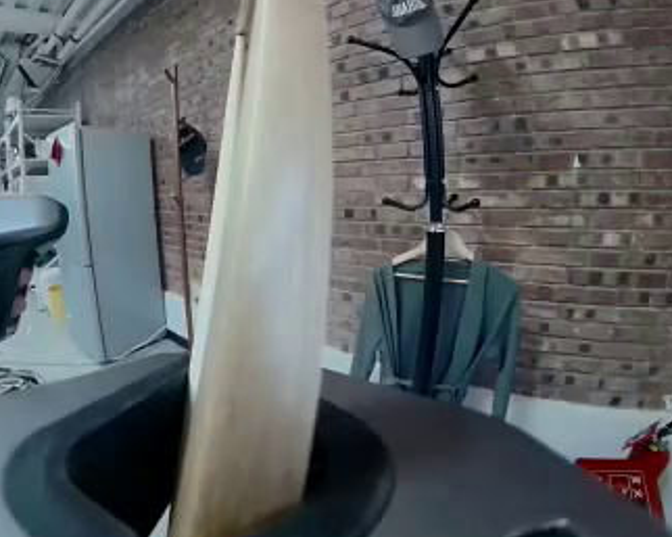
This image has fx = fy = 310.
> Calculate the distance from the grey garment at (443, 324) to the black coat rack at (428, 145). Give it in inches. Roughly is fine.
Looks like 21 in.
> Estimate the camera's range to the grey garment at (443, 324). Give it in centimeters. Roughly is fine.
I'd estimate 103 cm.
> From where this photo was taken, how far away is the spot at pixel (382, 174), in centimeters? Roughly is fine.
About 120 cm from the camera.
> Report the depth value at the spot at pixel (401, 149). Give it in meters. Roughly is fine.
1.14 m or so.
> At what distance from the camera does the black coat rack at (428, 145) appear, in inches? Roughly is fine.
Maybe 33 in.
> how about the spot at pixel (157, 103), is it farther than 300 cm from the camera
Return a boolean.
False
